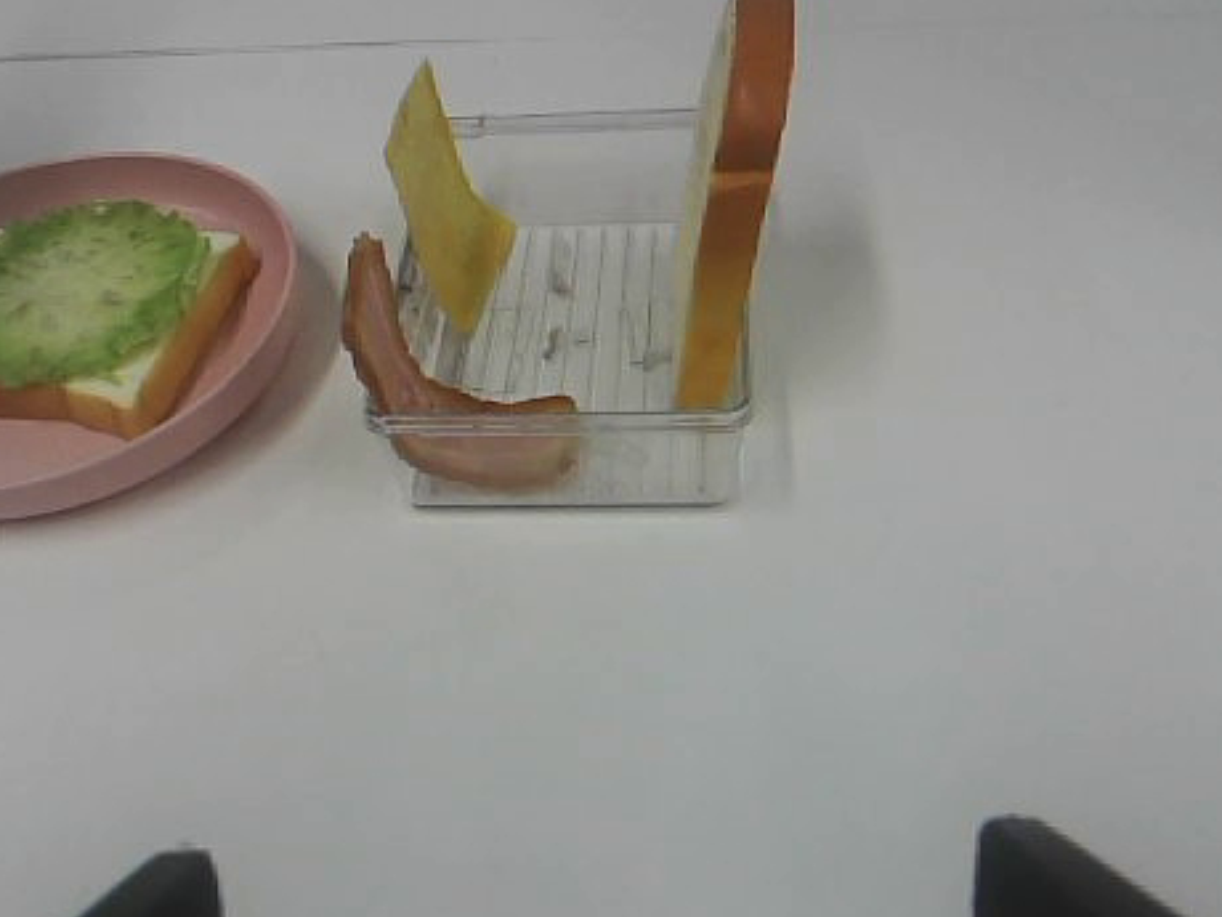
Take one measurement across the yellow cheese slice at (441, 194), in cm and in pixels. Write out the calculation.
Real size: about 8.7 cm
Endpoints: (398, 107), (491, 293)
Size in pixels = sqrt((491 - 398)^2 + (293 - 107)^2) = 208 px
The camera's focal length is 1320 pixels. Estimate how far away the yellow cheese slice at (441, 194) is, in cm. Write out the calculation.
Distance = focal length * real size / size in pixels = 1320 * 8.7 / 208 = 55.2 cm
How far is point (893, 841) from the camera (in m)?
0.384
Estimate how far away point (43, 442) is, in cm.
50.7
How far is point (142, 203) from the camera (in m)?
0.564
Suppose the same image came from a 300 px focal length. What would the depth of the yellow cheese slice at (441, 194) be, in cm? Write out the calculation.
Distance = focal length * real size / size in pixels = 300 * 8.7 / 208 = 12.5 cm
